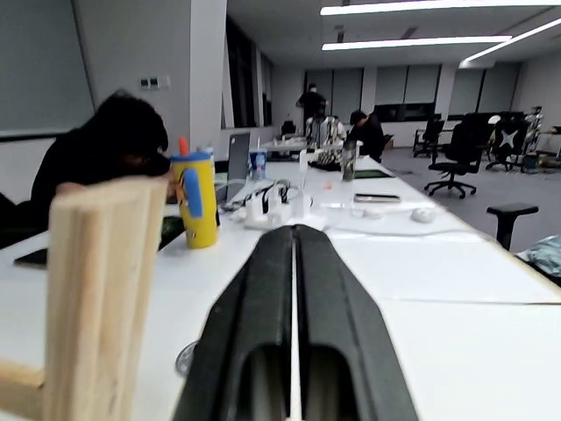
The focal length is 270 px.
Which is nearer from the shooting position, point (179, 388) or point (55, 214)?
point (55, 214)

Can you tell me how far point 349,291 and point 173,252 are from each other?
0.596 m

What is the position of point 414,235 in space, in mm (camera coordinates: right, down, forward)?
(313, 30, 642)

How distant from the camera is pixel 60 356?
0.102 meters

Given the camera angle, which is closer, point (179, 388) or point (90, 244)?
point (90, 244)

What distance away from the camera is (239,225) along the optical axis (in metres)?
0.753

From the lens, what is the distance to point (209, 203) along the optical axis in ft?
1.969

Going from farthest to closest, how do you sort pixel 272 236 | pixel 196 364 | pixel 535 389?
pixel 535 389
pixel 272 236
pixel 196 364

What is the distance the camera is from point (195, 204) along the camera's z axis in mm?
573

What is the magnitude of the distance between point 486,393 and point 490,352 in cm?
6.4

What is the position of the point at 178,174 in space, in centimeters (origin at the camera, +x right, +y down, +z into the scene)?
(-22.5, -10.2, 56.3)

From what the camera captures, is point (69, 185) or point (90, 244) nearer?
point (90, 244)

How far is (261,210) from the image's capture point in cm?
75.3

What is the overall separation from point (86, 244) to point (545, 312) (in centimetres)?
52.6

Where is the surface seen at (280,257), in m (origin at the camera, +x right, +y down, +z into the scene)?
(-0.001, 0.010, 0.074)

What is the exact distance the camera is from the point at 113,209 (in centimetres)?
9.7

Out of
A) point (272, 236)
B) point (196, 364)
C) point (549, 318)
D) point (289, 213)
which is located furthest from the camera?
point (289, 213)

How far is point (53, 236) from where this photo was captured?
9.1 centimetres

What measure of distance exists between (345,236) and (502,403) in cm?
42.5

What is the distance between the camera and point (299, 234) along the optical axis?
0.088m

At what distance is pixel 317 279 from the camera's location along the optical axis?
0.066m

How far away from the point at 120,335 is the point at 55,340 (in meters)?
0.023
